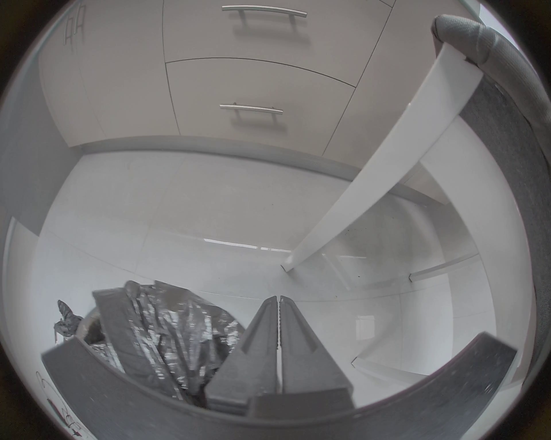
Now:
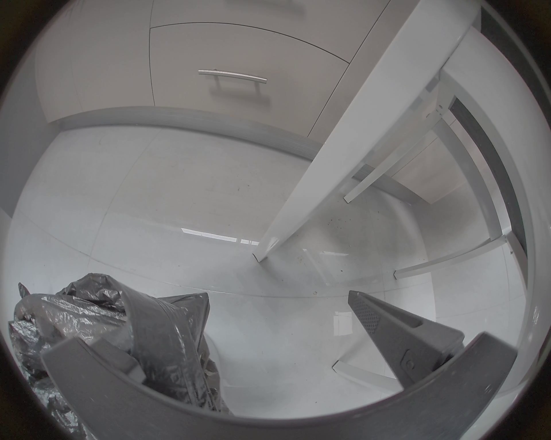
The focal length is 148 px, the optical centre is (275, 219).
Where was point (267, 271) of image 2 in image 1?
[293, 279]
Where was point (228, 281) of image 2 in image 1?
[260, 288]
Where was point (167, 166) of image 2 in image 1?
[198, 189]
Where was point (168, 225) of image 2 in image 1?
[205, 243]
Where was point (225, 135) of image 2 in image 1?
[246, 157]
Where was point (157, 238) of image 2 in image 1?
[198, 255]
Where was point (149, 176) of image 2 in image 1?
[183, 200]
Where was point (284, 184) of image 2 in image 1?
[303, 200]
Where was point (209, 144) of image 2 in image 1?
[233, 167]
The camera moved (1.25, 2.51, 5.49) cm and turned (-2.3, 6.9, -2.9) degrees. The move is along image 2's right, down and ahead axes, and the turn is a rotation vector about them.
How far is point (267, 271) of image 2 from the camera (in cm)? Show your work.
Same point in image 1: (293, 279)
Lens distortion: small
Without the rotation = (293, 279) rotated by (2.3, -6.9, 2.9) degrees = (272, 272)
Shift in x = 272 - 267 = 5 px, too small to triangulate
Depth by eye: about 31.1 cm
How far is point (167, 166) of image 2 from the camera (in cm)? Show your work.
Same point in image 1: (198, 189)
Lens distortion: too large to triangulate
Depth by eye: about 34.3 cm
